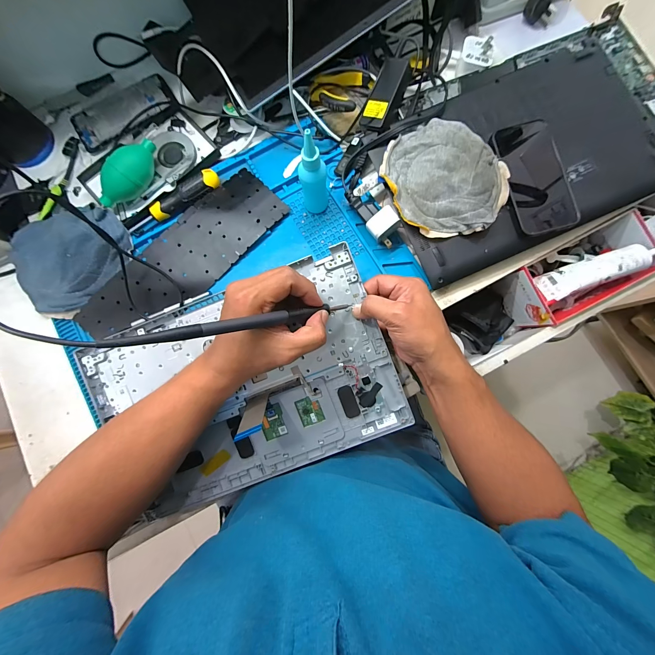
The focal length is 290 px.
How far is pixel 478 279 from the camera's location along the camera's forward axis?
398 millimetres

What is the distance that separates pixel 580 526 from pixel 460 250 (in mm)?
316

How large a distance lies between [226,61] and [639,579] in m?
0.683

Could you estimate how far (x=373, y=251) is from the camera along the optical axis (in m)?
0.404

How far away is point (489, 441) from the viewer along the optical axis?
0.300m

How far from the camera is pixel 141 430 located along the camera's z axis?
27.6 centimetres

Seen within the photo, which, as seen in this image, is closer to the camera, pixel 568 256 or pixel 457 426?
pixel 457 426

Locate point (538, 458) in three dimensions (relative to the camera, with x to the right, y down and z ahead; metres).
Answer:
(0.224, 0.139, 0.305)

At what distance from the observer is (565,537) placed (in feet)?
0.844

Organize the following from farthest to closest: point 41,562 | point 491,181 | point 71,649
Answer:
point 491,181
point 41,562
point 71,649

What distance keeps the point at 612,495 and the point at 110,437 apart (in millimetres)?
1250

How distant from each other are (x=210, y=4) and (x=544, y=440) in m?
1.449

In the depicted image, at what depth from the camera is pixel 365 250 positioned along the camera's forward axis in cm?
40.5

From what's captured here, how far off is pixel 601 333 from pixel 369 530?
1.292m

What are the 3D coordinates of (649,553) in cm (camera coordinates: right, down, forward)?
(74.3, 52.1, 66.1)

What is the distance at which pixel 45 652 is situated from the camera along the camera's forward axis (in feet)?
0.634

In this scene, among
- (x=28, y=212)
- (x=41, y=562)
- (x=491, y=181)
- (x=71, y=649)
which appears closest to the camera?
(x=71, y=649)

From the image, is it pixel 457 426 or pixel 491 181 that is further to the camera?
pixel 491 181

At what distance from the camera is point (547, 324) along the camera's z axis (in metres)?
0.408

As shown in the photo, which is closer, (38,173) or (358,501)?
(358,501)

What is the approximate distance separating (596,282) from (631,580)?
33.5cm

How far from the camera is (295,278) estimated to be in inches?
10.57

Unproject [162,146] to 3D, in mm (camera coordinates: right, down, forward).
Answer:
(-238, -260, 412)
